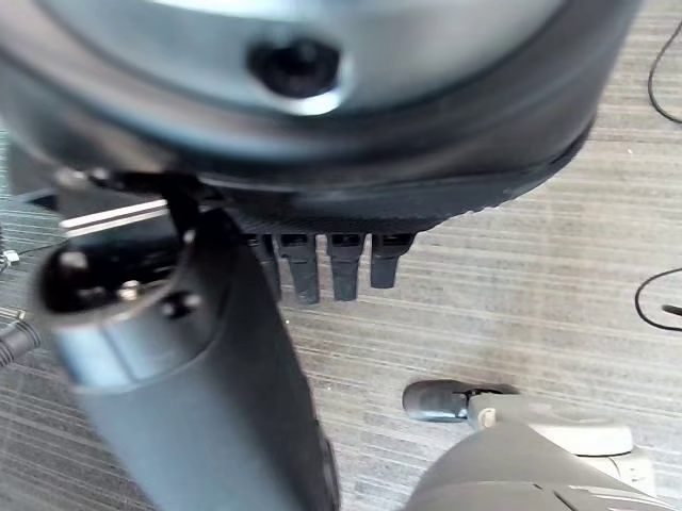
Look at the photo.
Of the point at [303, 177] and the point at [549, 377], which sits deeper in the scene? The point at [549, 377]
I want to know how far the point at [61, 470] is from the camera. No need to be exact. 811 mm
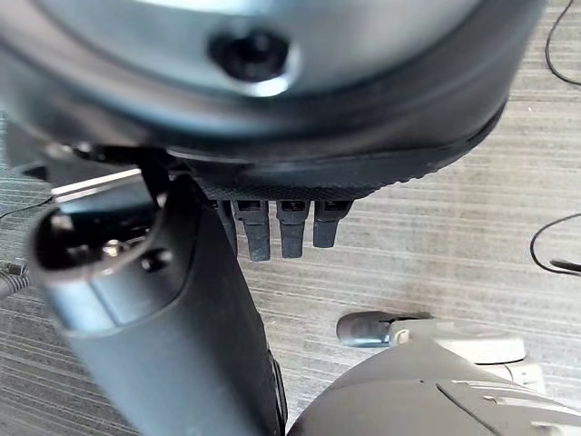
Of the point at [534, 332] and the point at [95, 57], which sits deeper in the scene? The point at [534, 332]
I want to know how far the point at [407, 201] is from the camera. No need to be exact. 624 mm
